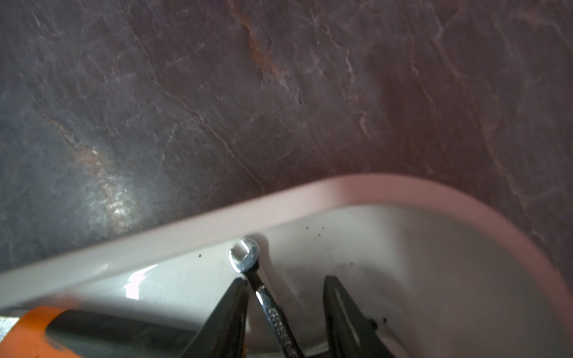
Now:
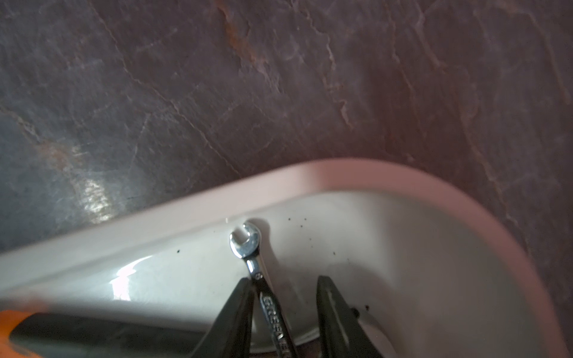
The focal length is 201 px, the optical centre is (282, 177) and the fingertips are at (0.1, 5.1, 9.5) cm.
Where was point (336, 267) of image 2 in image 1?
[353, 277]
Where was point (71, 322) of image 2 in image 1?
[100, 321]
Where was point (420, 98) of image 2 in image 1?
[439, 109]
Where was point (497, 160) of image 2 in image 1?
[521, 173]
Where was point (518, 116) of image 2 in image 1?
[543, 128]
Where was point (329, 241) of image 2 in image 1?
[346, 251]
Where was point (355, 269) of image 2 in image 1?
[371, 279]
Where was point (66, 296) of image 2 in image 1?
[95, 294]
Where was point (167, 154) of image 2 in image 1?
[192, 162]
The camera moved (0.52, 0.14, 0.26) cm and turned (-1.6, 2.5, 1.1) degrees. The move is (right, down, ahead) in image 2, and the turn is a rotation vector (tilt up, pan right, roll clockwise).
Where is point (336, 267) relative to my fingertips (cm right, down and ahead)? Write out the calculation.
Match in image 1: (353, 277)
Lens distortion: small
Corrected for the turn = (353, 277) rotated by (1.6, -2.5, -1.1) degrees = (344, 267)
Shift in x = 344 - 336 = 8 px, too small to triangulate
Depth by eye ≈ 9.9 cm
Right of the camera ≈ 2.7 cm
Down from the camera ≈ 4.2 cm
Offset = (right, down, depth) - fingertips = (2.7, 4.2, 9.9) - (0.1, 5.1, 9.5) = (2.6, -0.9, 0.4) cm
If I closed now, would that point be between the fingertips? maybe
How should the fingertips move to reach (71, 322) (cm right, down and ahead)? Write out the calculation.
Match in image 1: (100, 321)
Lens distortion: small
Corrected for the turn = (100, 321) rotated by (1.6, -2.5, -1.1) degrees = (90, 322)
Shift in x = 90 - 71 = 19 px
Pixels from centre = 90 - 282 = -192 px
Depth = (focal length · move right - pixels from centre · move ahead) / shift = (201 · 0.52 - (-192) · 0.26) / 19 = (104.52 - (-49.92)) / 19 = 154.44 / 19 = 8.1 cm
Right of the camera ≈ -8.5 cm
Down from the camera ≈ 5.5 cm
Offset = (right, down, depth) - fingertips = (-8.5, 5.5, 8.1) - (0.1, 5.1, 9.5) = (-8.6, 0.4, -1.4) cm
If I closed now, would that point be between the fingertips? no
